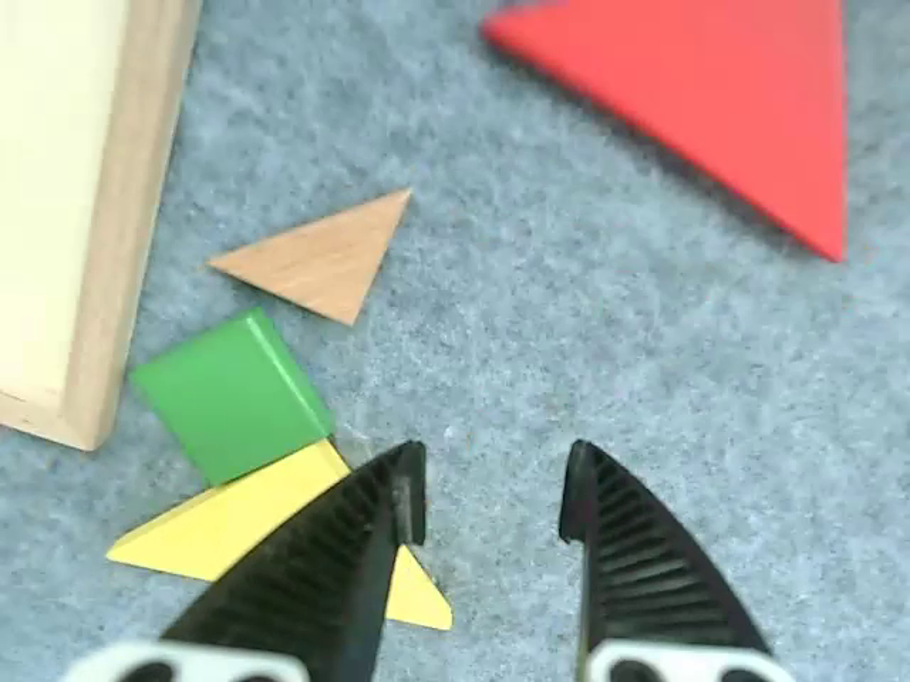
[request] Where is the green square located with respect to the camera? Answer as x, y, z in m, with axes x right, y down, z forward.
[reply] [-0.057, 0.013, 0.154]
